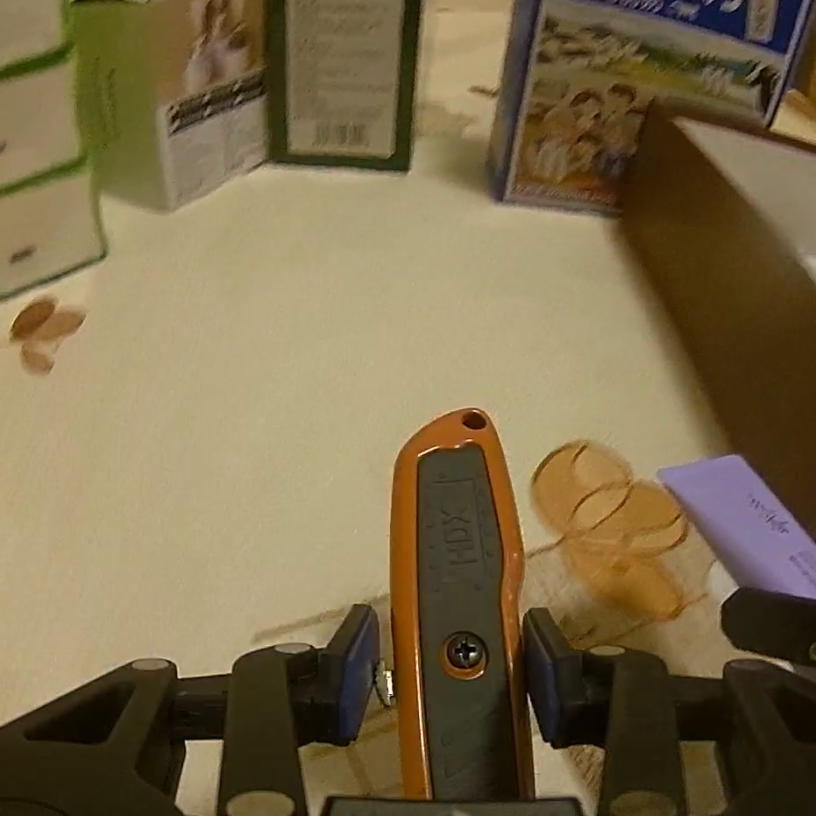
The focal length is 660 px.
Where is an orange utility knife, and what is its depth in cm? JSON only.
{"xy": [458, 548], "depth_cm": 15.3}
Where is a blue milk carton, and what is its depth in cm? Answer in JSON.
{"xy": [638, 2], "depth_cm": 38.5}
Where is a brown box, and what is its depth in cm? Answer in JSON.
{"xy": [726, 208], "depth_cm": 34.8}
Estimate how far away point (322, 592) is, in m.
0.274
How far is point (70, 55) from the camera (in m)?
0.301
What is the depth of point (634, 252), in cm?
49.6
